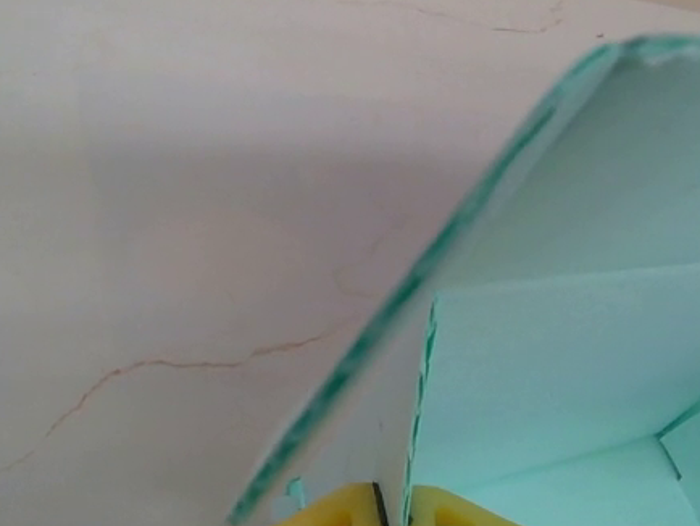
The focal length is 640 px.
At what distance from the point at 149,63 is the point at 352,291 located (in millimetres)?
142

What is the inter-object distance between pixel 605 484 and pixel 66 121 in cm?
24.1

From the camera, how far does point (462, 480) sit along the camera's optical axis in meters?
0.184

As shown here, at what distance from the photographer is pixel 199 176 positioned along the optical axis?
257 millimetres

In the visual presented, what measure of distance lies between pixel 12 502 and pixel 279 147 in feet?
0.545

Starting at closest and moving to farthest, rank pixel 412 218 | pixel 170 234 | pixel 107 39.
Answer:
pixel 170 234, pixel 412 218, pixel 107 39

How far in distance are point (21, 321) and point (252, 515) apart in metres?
0.095

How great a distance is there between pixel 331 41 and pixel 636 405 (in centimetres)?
23.6

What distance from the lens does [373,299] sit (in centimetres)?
24.1

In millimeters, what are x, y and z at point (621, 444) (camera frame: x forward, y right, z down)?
(208, 92, 62)

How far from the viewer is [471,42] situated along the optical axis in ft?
1.181

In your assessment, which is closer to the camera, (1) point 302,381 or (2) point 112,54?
(1) point 302,381

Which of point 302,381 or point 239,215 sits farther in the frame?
point 239,215

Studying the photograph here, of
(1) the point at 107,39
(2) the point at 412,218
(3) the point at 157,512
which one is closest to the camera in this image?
(3) the point at 157,512

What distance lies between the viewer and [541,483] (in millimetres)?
196

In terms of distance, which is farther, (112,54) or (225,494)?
(112,54)

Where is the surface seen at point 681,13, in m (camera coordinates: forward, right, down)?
(0.448, 0.239, -0.180)

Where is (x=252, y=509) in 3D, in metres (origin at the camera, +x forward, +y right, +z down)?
(0.186, -0.029, 0.073)

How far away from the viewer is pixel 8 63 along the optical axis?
270mm

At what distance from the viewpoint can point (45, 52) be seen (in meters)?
0.279

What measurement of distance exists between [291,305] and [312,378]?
29 millimetres

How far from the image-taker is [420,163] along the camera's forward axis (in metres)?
0.291

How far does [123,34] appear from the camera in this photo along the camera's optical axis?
0.972ft
